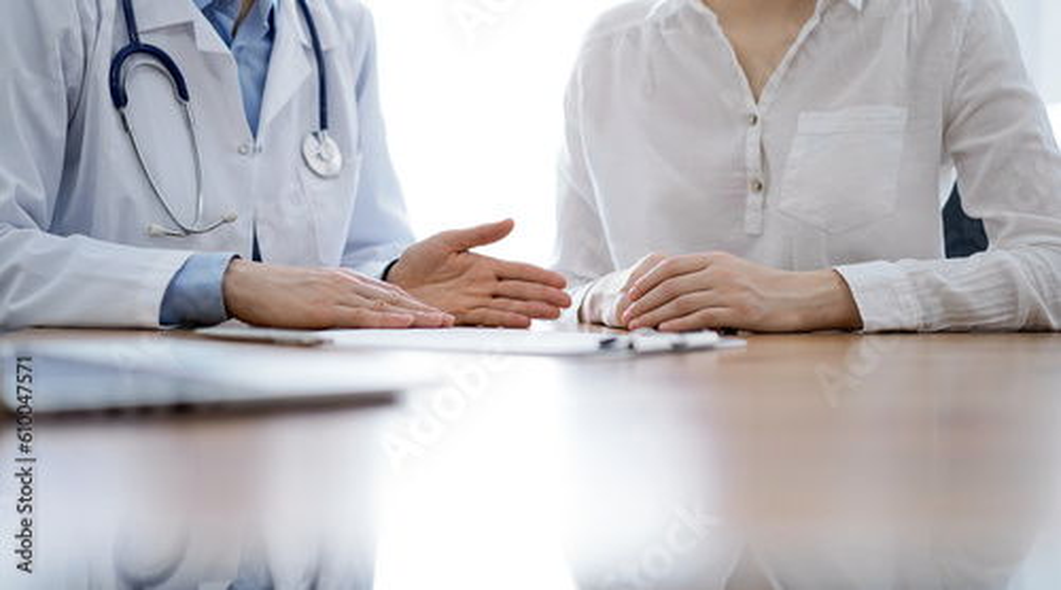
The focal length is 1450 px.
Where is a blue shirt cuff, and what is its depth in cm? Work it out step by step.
Position in the image: (196, 291)
Edges: (172, 325), (221, 253)
Apparent span = sqrt((221 - 172)**2 + (325 - 253)**2) = 87 px
Real span ~ 6.5 cm
Depth = focal length * real span / apparent span = 1450 * 6.5 / 87 = 108.3 cm
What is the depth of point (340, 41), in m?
1.440
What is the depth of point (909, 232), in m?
1.332
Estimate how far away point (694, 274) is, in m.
1.118
